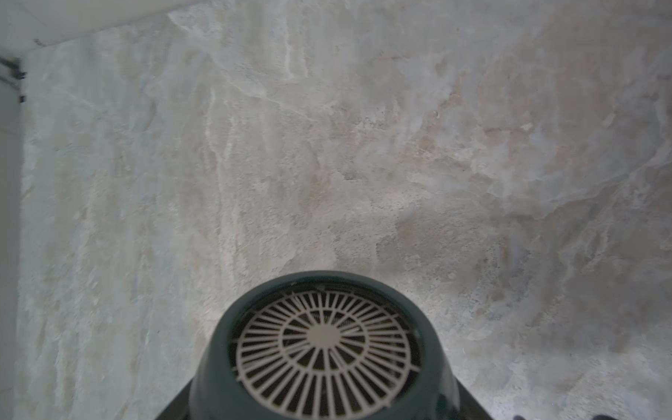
the dryer at pixel <321, 353> z-depth: 6.9 cm
depth at pixel <274, 146>: 22.6 cm
camera range to pixel <123, 297>: 22.7 cm
distance the dryer at pixel <321, 353> to pixel <439, 317>: 15.0 cm
estimated depth of pixel <370, 135>: 21.5 cm
depth at pixel <85, 76>: 26.7 cm
pixel <160, 193> distance from lens: 23.6 cm
